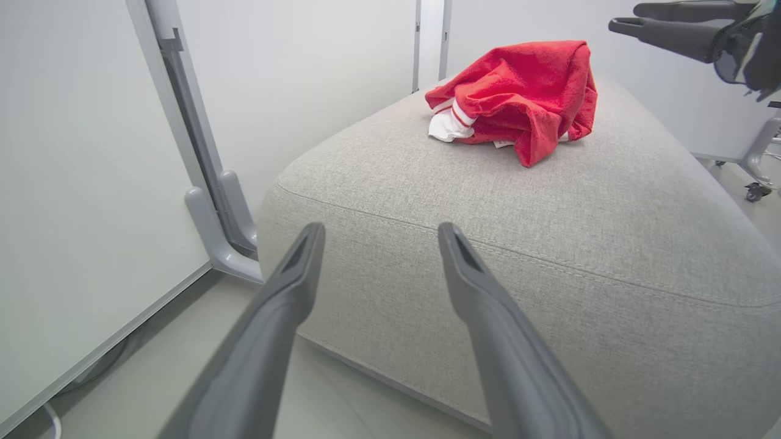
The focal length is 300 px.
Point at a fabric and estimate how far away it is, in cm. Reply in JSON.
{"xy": [519, 99], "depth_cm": 29.8}
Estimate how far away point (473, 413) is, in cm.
32.5
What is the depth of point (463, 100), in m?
0.344
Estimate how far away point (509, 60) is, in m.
0.341
